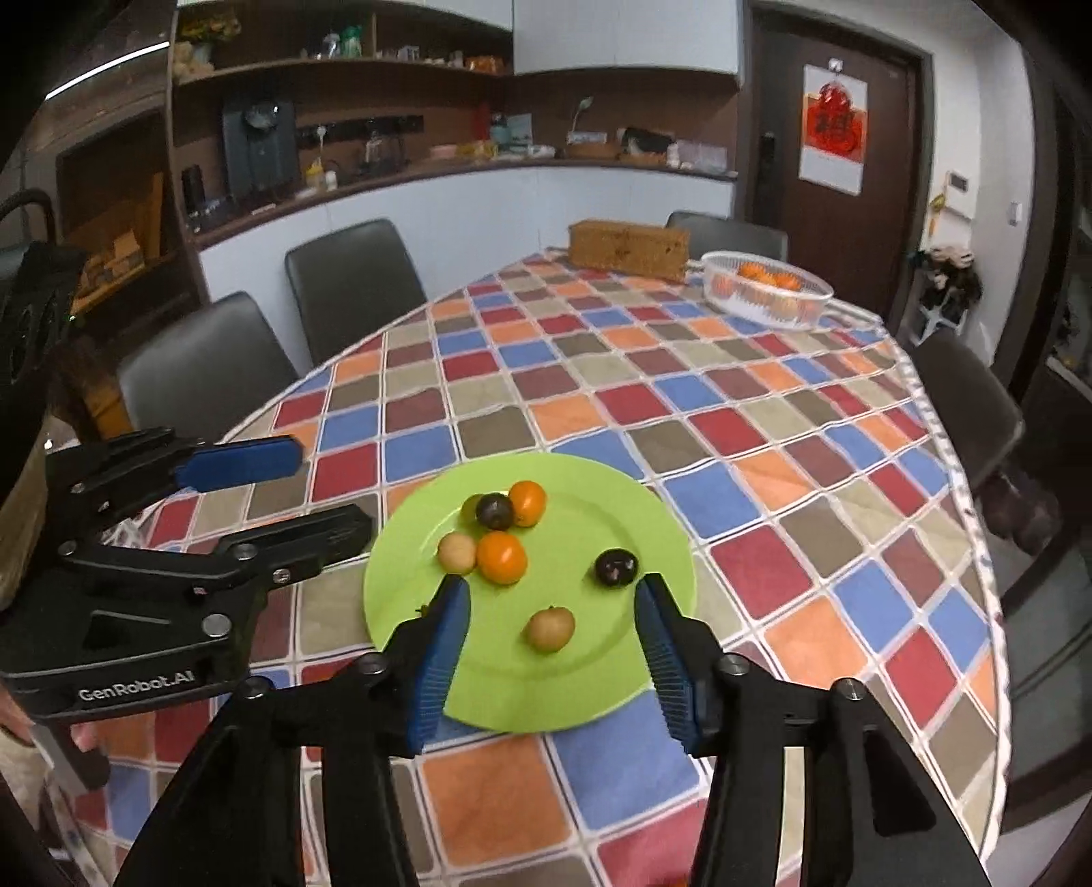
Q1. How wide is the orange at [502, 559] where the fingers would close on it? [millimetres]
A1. 33

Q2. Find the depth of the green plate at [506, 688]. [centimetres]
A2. 21.4

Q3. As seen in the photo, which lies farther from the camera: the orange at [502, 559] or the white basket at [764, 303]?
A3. white basket

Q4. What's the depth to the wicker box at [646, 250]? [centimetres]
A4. 77.2

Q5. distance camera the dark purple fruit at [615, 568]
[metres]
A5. 0.261

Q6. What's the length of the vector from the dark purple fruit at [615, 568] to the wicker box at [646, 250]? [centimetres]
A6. 74.3

